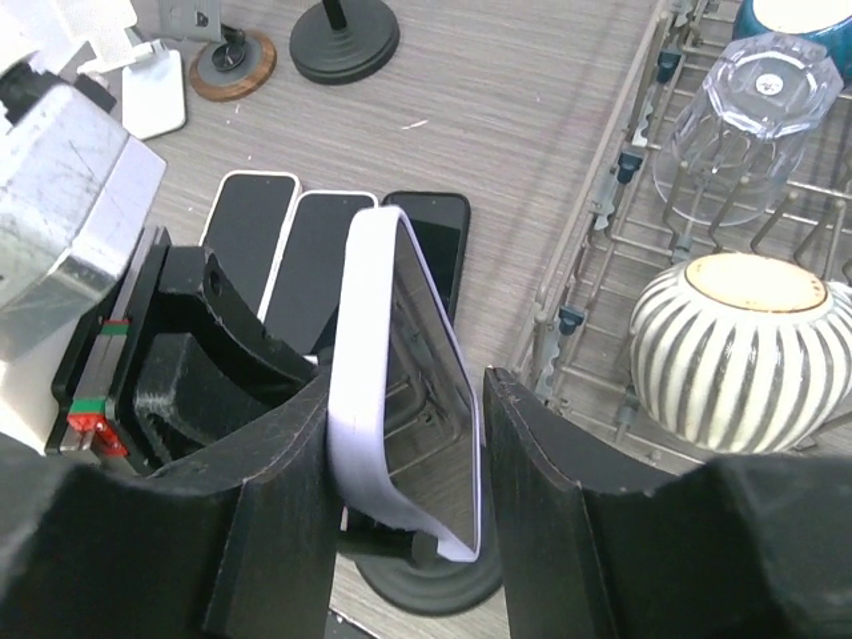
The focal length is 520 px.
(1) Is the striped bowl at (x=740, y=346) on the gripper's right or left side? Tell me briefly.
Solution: Right, judging by the image.
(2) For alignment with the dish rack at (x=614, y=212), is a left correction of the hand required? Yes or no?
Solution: No
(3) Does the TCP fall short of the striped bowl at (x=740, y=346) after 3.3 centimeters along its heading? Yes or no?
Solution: Yes
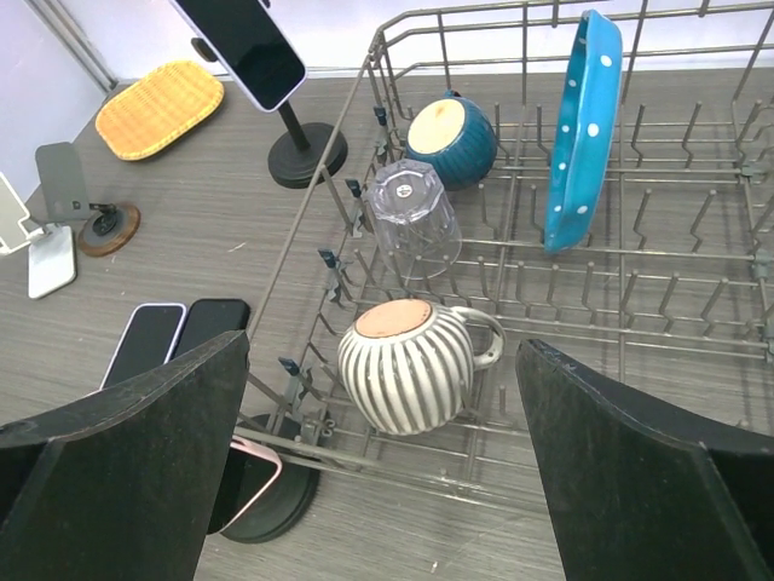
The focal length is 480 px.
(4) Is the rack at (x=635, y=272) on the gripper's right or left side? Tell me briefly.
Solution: Right, judging by the image.
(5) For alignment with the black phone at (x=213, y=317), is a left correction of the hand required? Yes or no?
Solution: Yes
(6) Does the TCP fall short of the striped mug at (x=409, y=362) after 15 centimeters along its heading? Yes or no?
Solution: No
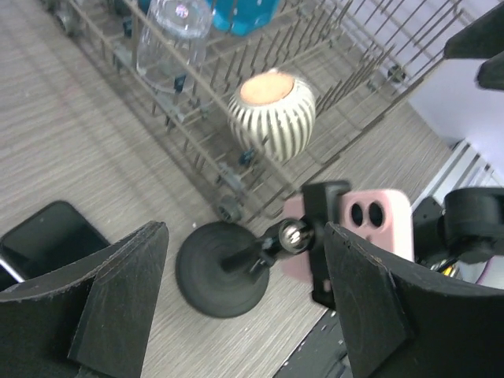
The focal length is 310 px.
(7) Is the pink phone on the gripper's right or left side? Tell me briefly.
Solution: Right, judging by the image.
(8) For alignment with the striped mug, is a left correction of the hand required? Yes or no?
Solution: No
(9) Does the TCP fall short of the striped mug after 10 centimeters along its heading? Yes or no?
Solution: Yes
